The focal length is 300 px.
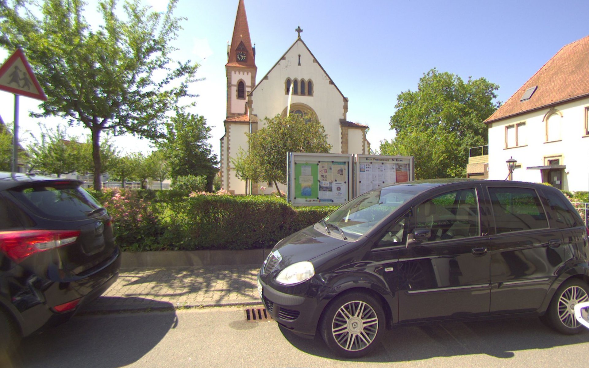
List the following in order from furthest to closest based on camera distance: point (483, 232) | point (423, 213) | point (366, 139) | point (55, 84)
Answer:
point (366, 139), point (55, 84), point (423, 213), point (483, 232)

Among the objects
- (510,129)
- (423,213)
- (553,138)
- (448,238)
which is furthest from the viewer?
(510,129)

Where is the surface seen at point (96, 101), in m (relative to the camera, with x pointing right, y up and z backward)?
(-3.86, 1.58, -5.82)

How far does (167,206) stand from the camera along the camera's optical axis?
5.60 meters

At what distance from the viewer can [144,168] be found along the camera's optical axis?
31201 millimetres

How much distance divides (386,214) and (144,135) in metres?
5.56

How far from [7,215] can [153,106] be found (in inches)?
227

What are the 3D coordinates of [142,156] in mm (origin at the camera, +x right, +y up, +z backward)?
(-16610, 3109, -32473)

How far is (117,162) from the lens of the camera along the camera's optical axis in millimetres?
27270

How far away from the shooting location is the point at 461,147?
39622 millimetres

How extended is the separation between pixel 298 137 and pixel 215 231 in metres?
12.6

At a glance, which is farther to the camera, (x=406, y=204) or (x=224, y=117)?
(x=224, y=117)

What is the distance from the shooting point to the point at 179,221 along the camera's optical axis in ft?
18.1

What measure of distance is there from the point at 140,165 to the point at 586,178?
3624 centimetres

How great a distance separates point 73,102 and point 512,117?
31101 mm

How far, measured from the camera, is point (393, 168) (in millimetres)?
6639

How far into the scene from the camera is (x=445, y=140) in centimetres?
4232

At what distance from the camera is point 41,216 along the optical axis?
11.0 ft

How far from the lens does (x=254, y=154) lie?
622 inches

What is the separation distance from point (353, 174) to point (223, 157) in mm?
30756

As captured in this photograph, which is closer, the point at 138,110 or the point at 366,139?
the point at 138,110

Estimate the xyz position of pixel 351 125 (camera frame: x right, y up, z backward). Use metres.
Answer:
(6.91, 7.42, -38.29)

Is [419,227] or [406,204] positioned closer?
[406,204]
